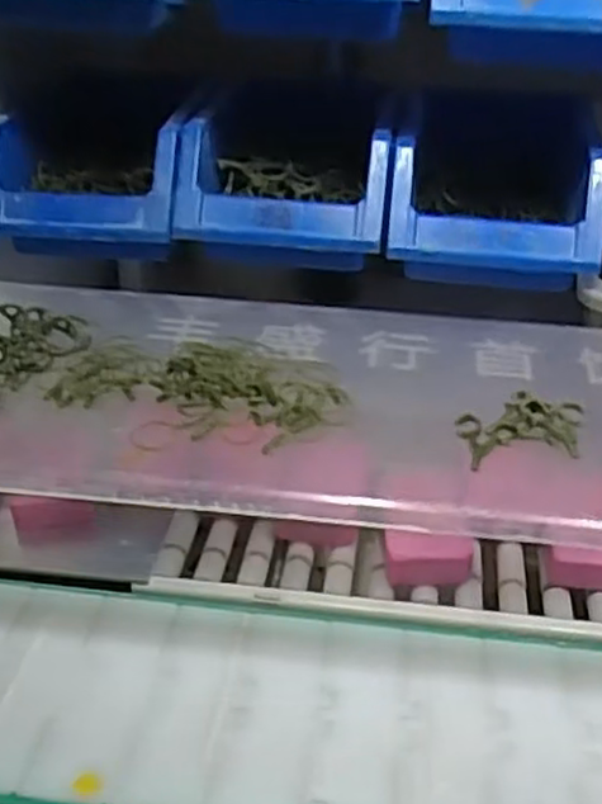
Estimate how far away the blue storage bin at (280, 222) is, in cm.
57.8
